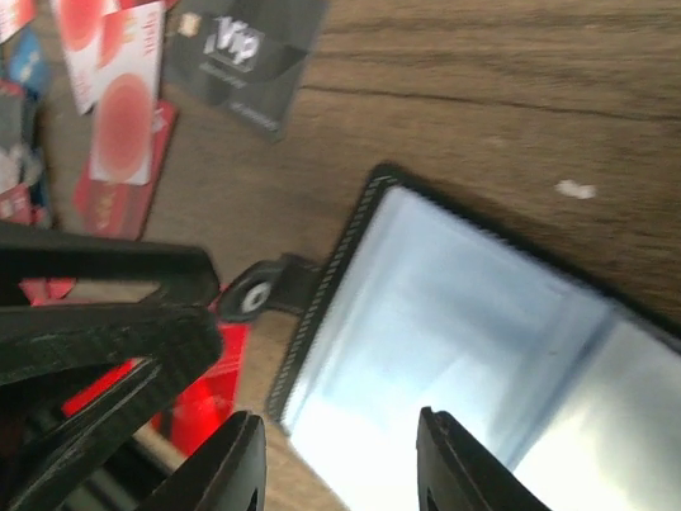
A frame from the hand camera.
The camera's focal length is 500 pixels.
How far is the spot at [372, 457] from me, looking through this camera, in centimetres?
approximately 15.2 cm

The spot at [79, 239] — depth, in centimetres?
approximately 12.7 cm

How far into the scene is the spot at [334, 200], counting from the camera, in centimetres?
approximately 17.4 cm

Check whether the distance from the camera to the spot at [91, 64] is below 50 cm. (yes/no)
yes

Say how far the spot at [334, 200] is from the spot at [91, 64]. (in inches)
approximately 7.2 in

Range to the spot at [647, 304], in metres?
approximately 0.120 m

